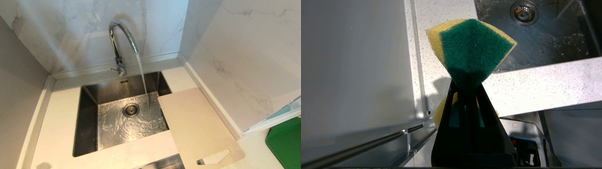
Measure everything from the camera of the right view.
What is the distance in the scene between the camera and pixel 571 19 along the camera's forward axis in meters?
0.574

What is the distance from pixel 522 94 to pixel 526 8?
1.076 feet

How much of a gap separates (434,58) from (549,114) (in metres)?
0.953

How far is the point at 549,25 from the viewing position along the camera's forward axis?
22.77 inches

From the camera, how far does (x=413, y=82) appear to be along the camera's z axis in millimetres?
305

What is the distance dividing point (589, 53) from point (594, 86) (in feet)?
1.004

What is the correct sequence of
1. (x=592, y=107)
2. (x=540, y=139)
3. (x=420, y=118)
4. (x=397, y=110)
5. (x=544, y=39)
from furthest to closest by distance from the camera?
1. (x=540, y=139)
2. (x=592, y=107)
3. (x=544, y=39)
4. (x=420, y=118)
5. (x=397, y=110)

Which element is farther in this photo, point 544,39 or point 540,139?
point 540,139

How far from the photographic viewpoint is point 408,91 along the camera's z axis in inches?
10.79

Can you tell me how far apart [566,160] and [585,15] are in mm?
782

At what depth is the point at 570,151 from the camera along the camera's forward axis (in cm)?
83.6

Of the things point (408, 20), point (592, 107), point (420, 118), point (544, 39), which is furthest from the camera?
point (592, 107)

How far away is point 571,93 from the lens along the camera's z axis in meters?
0.335

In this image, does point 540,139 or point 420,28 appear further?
point 540,139

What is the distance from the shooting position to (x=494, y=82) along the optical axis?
0.343 metres

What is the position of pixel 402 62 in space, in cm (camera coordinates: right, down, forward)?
(-8.8, -4.4, 27.0)

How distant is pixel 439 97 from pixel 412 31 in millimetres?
157

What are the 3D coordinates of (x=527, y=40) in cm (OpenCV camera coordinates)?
(27.6, -17.0, 55.6)

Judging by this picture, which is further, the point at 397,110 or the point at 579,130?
the point at 579,130

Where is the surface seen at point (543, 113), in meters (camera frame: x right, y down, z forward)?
(0.637, 0.190, 1.055)

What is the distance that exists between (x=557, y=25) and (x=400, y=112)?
65.3 centimetres

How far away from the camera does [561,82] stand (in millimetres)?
339

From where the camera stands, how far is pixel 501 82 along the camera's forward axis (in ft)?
1.124
